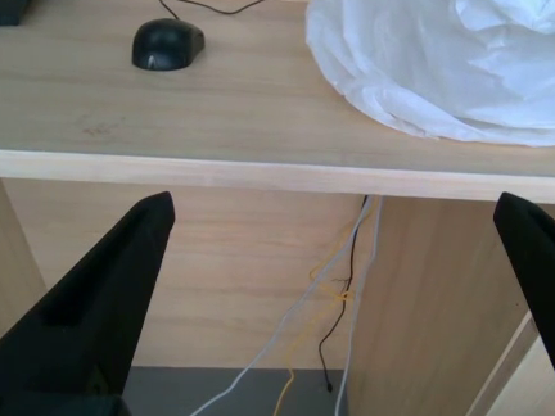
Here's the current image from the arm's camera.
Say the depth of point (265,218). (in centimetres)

about 77 centimetres

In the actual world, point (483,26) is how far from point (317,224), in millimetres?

about 580 millimetres

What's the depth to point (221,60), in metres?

about 0.35 metres

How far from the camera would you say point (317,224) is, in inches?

about 30 inches

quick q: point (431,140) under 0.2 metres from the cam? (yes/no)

no

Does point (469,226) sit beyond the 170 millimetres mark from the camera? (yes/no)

yes

